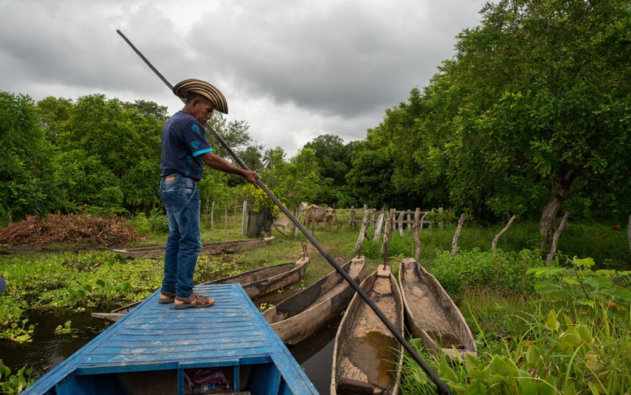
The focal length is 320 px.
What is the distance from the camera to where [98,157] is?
1622 cm

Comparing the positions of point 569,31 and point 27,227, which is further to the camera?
point 27,227

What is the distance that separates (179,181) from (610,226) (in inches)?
790

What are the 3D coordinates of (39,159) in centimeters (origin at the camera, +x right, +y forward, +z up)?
(-880, 1026, 121)

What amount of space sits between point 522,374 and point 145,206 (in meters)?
20.8

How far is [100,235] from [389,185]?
55.7 feet

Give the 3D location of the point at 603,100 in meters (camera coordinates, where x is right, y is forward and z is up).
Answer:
(6.51, 7.26, 2.19)

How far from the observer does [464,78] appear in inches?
453

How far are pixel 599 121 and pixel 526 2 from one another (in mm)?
4417

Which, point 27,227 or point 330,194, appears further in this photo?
point 330,194

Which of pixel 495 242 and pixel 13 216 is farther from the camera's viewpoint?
pixel 13 216

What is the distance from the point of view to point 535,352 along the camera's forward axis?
79.1 inches

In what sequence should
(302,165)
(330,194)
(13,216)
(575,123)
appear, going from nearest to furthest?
(575,123)
(13,216)
(302,165)
(330,194)

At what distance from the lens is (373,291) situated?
6.71 metres

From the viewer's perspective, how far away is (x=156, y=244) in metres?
12.4

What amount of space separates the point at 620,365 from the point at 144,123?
2159 centimetres

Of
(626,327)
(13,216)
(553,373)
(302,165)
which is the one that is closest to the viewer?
(553,373)

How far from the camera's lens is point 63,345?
4.60 m

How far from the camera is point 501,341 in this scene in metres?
3.62

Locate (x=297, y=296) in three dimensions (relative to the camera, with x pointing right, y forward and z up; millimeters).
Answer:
(-312, 5520, -1699)

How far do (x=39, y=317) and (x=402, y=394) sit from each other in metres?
6.04

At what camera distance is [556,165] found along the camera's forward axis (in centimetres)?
859

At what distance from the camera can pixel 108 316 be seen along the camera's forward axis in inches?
176
